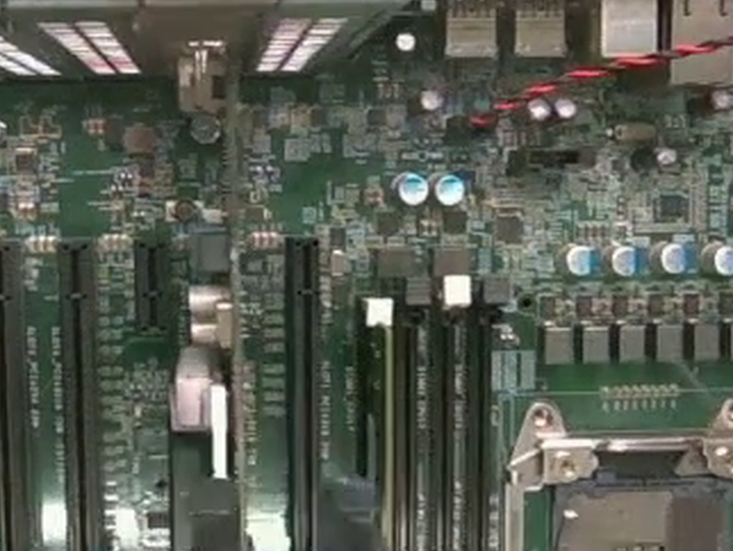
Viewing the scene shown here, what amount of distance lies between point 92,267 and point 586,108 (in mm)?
141

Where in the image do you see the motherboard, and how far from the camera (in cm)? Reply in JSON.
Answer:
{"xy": [599, 174], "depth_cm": 25.8}

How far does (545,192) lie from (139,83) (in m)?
0.12

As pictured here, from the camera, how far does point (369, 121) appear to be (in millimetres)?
246

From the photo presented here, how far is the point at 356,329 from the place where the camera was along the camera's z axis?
0.25 m

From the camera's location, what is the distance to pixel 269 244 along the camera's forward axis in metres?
0.24

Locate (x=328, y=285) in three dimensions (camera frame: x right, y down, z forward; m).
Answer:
(-0.011, 0.003, 0.249)

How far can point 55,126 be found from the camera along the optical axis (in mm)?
232

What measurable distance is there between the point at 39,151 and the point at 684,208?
0.586 feet

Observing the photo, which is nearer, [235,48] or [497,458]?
[235,48]

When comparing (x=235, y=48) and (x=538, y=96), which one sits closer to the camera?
(x=235, y=48)

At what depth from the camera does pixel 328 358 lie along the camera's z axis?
25.1 centimetres

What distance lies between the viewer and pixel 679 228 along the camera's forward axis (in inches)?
10.39

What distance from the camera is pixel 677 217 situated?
0.26m

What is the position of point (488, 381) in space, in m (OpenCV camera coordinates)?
(0.032, 0.029, 0.254)

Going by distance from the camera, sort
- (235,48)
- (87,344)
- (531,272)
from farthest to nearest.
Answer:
(531,272), (87,344), (235,48)

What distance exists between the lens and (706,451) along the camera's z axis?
0.27m

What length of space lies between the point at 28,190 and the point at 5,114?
0.070ft
